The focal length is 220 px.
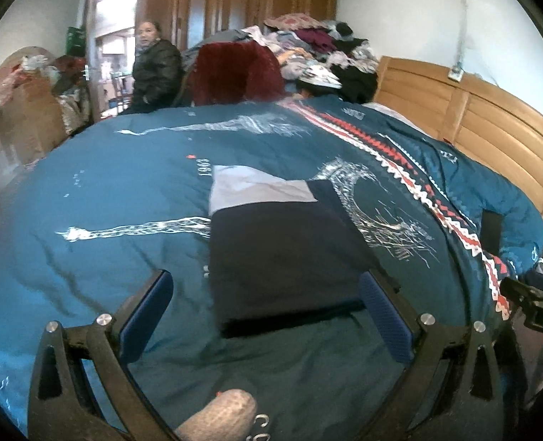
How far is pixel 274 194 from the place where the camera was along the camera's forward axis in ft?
1.346

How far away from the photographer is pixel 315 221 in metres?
0.355

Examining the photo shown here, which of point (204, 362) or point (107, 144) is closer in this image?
point (204, 362)

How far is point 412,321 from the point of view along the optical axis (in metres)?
0.068

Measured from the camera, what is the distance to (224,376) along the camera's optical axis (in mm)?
181

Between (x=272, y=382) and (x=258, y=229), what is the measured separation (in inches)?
8.60

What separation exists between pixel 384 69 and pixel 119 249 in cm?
162.0

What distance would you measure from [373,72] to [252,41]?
2.669 ft

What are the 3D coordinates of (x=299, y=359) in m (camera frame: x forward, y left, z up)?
(0.204, -0.031, -0.154)

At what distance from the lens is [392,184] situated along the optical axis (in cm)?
49.3

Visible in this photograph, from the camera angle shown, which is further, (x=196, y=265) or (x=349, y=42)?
(x=349, y=42)

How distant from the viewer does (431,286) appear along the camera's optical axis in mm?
276

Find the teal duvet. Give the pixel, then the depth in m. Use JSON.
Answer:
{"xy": [118, 207], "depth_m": 0.359}

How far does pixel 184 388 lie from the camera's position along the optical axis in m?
0.161

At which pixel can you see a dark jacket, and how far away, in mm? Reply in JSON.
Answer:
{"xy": [154, 75], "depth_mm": 897}

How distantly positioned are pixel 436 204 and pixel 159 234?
0.634 metres

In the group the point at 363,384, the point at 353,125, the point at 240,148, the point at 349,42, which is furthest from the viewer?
the point at 349,42

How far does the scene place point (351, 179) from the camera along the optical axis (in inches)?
19.23

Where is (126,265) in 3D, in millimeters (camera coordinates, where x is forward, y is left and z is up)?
(269, 216, -69)
